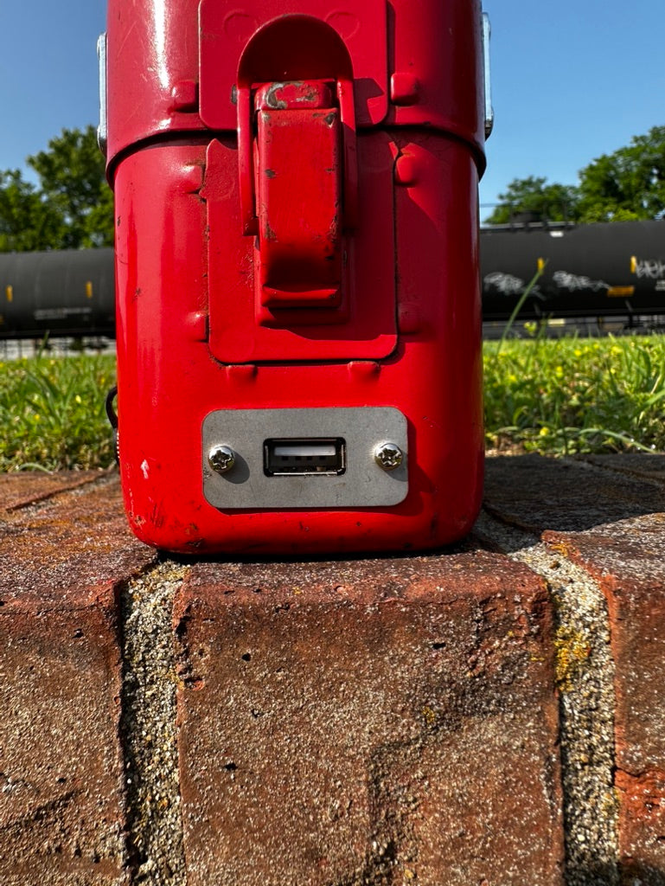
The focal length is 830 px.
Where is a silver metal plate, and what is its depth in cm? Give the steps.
Position in the image: (312, 484)
Endpoints: (201, 459), (406, 456)
Size in pixels = √((406 - 201)² + (459 - 456)²) = 205 px
Physical size ≈ 3.5 cm
Distance from the camera = focal length · physical size / size in pixels = 830 · 3.5 / 205 = 14.2 cm
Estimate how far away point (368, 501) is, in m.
0.141
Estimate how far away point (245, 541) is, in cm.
14.2
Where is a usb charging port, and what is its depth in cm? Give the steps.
Position in the image: (303, 456)
Endpoints: (263, 457), (345, 454)
Size in pixels = √((345 - 263)² + (457 - 454)²) = 82 px
Physical size ≈ 1.4 cm
Distance from the camera = focal length · physical size / size in pixels = 830 · 1.4 / 82 = 14.2 cm
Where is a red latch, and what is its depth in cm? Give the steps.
Position in the image: (297, 163)
Endpoints: (295, 15), (300, 316)
Size in pixels = √((300 - 295)² + (316 - 15)²) = 301 px
Physical size ≈ 4.9 cm
Distance from the camera = focal length · physical size / size in pixels = 830 · 4.9 / 301 = 13.5 cm
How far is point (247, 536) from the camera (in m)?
0.142
